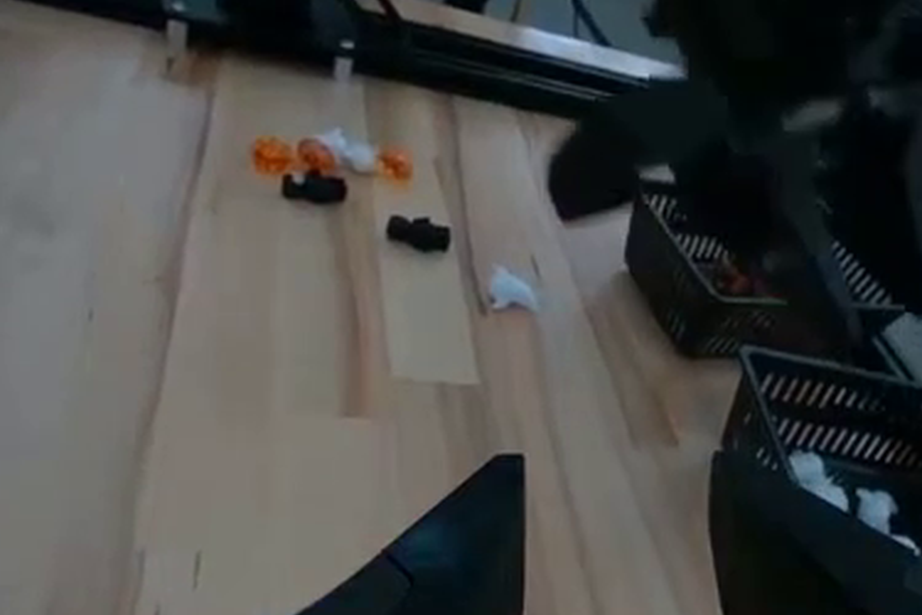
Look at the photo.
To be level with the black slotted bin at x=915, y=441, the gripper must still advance 11 inches.
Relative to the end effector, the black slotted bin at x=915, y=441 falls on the right.
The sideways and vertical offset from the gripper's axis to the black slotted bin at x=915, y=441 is 7 inches to the right and 6 inches down.
